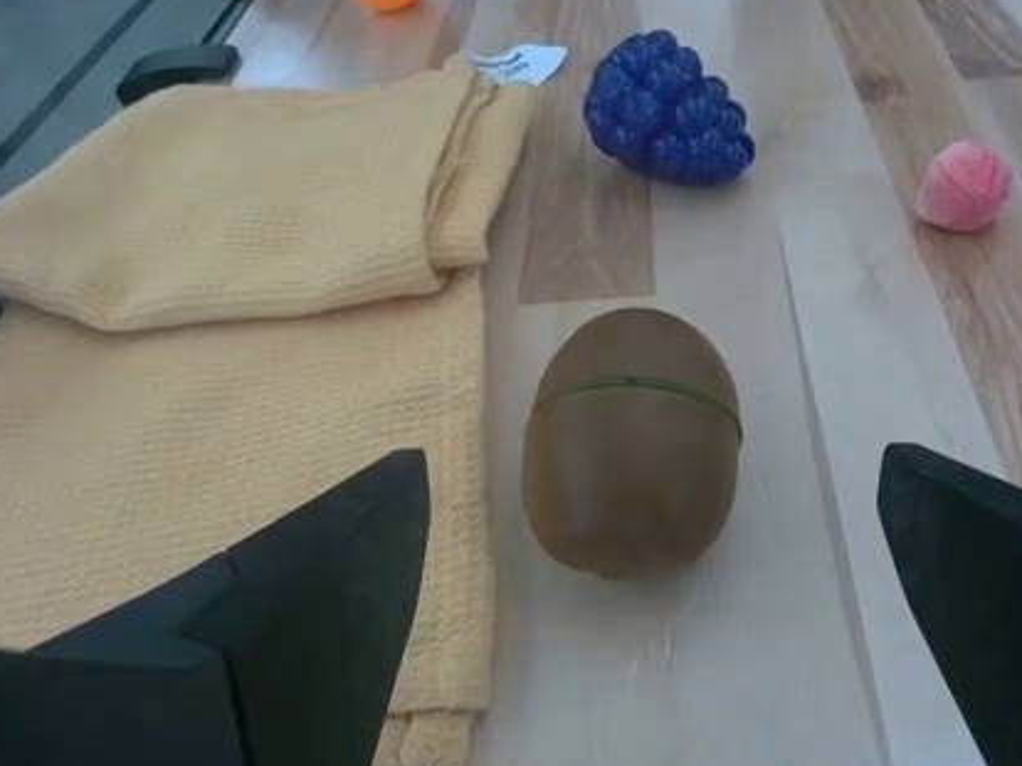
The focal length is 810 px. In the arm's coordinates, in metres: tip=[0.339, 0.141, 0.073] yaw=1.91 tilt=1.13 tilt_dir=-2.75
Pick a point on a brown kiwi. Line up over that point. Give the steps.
Brown kiwi: at (635, 438)
Spot straight below the gripper: (671, 713)
Gap right in the picture ~ -0.004 m
Gap up in the picture ~ 0.043 m
Picture right, in the arm's axes = (cos(yaw), sin(yaw)) = (cos(1.91), sin(1.91)) = (-0.333, 0.943)
Picture up, in the arm's axes = (-sin(yaw), cos(yaw)) = (-0.943, -0.333)
Move = gap right * picture right + gap up * picture up = -0.004 * (-0.333, 0.943) + 0.043 * (-0.943, -0.333) = (-0.039, -0.018) m
New position = tip + move = (0.339, 0.141) + (-0.039, -0.018) = (0.300, 0.123) m
Length of the move = sqrt((-0.039)**2 + (-0.018)**2) = 0.043 m
Lined up to begin with (within 0.02 m)? 0.043 >= 0.02, so no
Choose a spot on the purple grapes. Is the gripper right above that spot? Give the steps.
Purple grapes: at (670, 109)
Spot straight below the gripper: (671, 713)
Gap right in the picture ~ 0.014 m
Gap up in the picture ~ 0.186 m
Picture right, in the arm's axes = (cos(yaw), sin(yaw)) = (cos(1.91), sin(1.91)) = (-0.333, 0.943)
Picture up, in the arm's axes = (-sin(yaw), cos(yaw)) = (-0.943, -0.333)
Move = gap right * picture right + gap up * picture up = 0.014 * (-0.333, 0.943) + 0.186 * (-0.943, -0.333) = (-0.180, -0.049) m
New position = tip + move = (0.339, 0.141) + (-0.180, -0.049) = (0.159, 0.092) m
Length of the move = sqrt((-0.180)**2 + (-0.049)**2) = 0.187 m
Lined up (within 0.02 m)? 0.187 >= 0.02, so no
